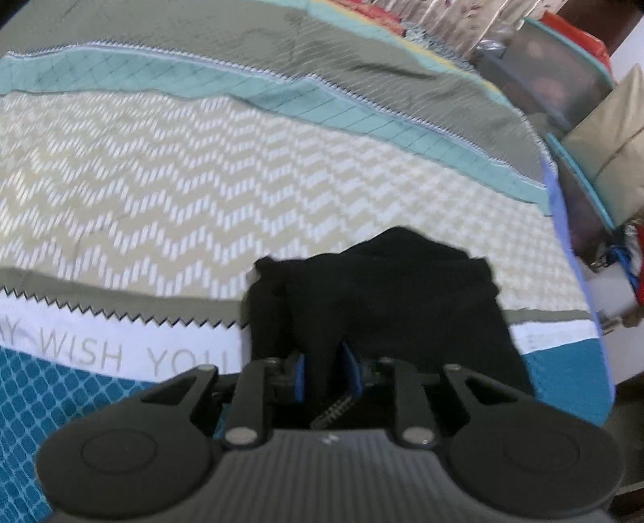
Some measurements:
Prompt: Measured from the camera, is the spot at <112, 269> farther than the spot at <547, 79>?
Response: no

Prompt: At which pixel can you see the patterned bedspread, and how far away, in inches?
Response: <161, 181>, 9 in

